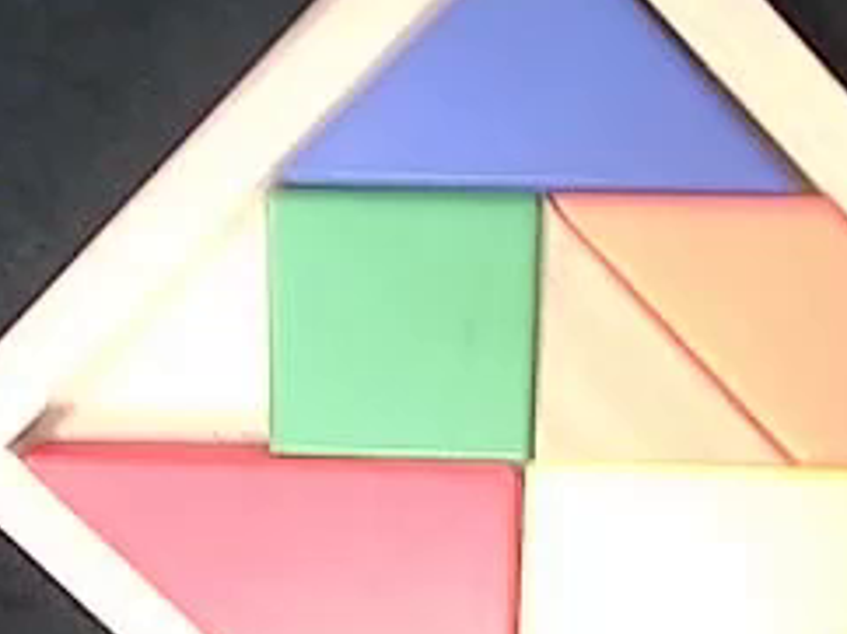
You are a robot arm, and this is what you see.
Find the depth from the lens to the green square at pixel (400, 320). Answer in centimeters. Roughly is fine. 21 centimeters
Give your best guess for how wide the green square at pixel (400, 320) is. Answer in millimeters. 35 millimeters
